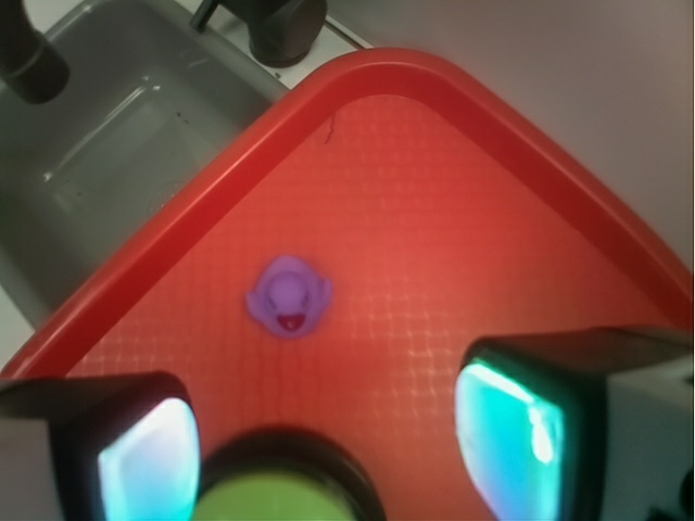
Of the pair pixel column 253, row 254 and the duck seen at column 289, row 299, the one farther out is pixel column 253, row 254.
